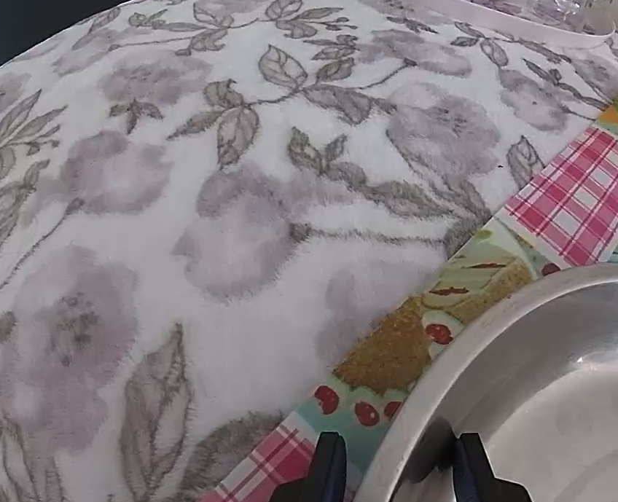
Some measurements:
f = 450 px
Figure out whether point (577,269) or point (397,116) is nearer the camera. point (577,269)
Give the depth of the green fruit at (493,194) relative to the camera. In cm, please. There isn't a green fruit in this view.
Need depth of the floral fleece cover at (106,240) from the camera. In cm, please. 16.6 centimetres
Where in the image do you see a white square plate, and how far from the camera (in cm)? I can't spot any white square plate.
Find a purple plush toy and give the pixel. No purple plush toy in view, so I can't say.
